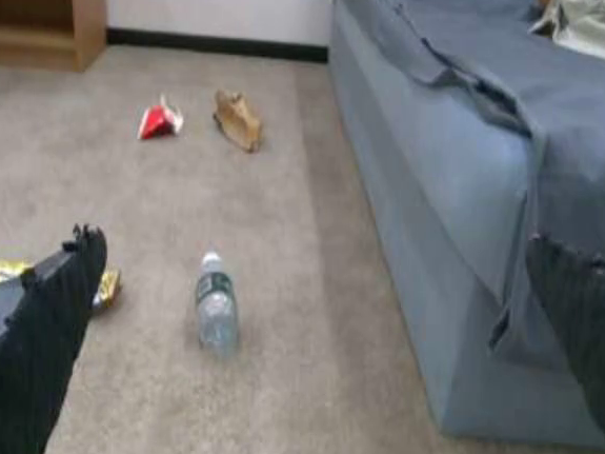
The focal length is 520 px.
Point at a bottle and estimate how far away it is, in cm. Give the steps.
Pixel: (217, 301)
Endpoints: (210, 251), (221, 354)
Size in pixels = sqrt((221 - 210)^2 + (354 - 251)^2) = 104 px
Physical size ≈ 14.9 cm
Depth = focal length * physical size / size in pixels = 520 * 14.9 / 104 = 74.5 cm
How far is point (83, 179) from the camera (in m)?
1.091
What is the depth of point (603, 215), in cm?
47.0
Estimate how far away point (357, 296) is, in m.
0.878
